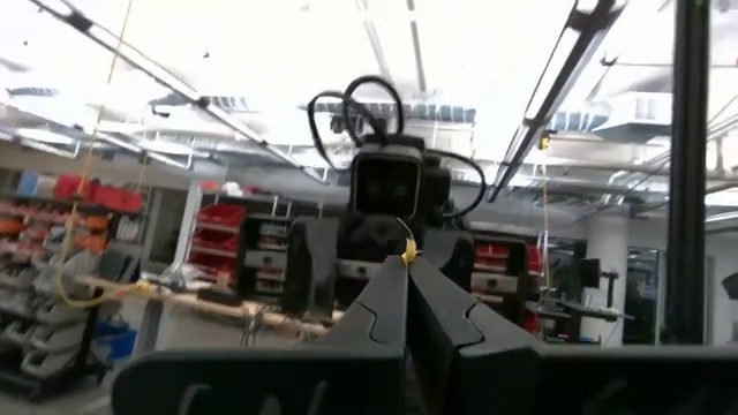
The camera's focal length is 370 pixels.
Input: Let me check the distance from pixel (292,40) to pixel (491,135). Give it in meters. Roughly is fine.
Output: ~2.2 meters
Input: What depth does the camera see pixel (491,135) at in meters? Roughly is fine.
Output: ~4.0 meters
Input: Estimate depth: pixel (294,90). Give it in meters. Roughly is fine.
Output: ~3.9 meters
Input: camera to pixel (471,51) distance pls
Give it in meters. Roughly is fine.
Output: ~3.1 meters
